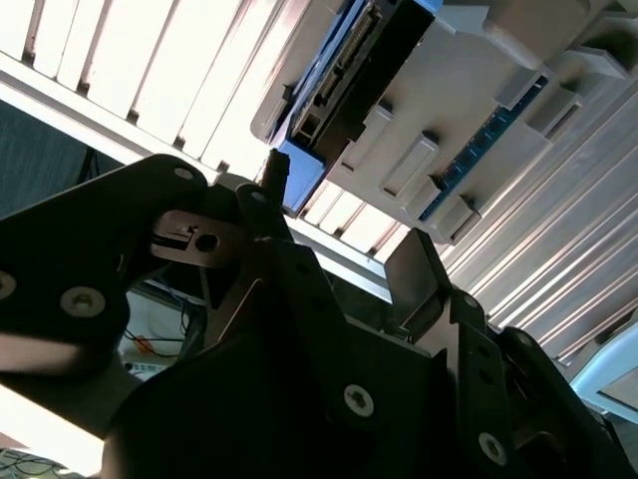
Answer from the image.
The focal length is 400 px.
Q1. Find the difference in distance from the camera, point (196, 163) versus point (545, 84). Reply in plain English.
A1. Point (196, 163) is 2.3in farther back.

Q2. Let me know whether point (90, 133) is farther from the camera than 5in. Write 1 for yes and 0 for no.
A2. 1

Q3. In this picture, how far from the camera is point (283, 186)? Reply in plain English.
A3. It's roughly 5.1in from the lens.

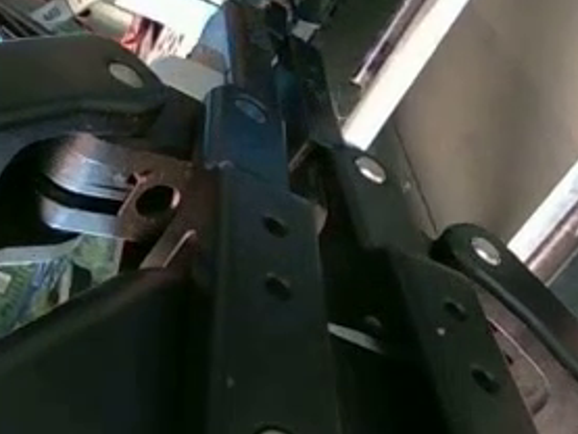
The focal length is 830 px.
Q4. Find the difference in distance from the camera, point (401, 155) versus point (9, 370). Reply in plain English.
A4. Point (401, 155) is 8.8in farther back.

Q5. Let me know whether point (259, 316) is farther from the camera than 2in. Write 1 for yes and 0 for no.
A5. 1

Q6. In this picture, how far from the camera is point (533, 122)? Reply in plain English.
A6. It's roughly 9.1in from the lens.

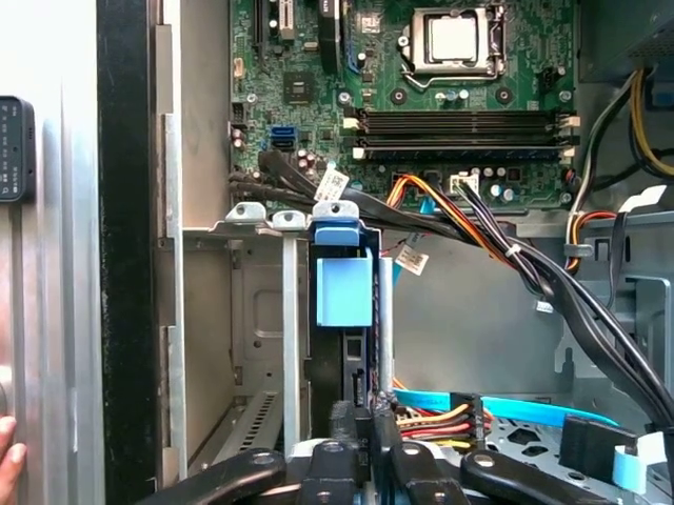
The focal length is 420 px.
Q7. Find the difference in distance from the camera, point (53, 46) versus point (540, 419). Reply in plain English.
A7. Point (53, 46) is 5.5in farther back.

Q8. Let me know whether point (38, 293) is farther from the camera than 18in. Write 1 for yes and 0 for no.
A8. 0

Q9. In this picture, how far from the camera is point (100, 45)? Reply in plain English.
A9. It's roughly 5.5in from the lens.

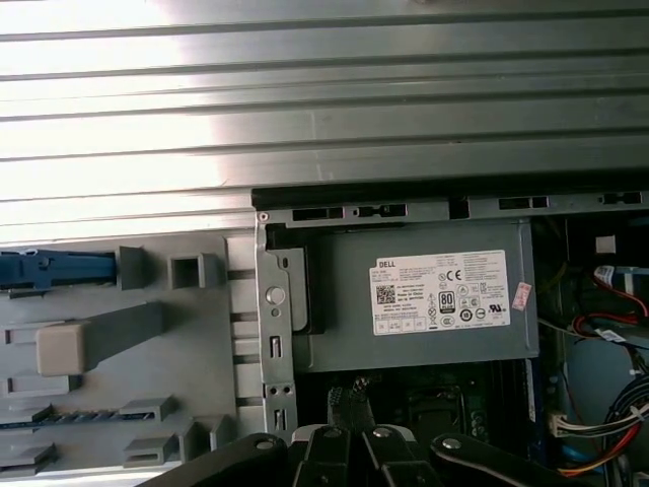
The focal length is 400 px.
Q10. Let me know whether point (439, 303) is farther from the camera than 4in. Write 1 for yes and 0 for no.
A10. 1

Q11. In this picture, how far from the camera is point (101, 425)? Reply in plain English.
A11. It's roughly 14.4in from the lens.

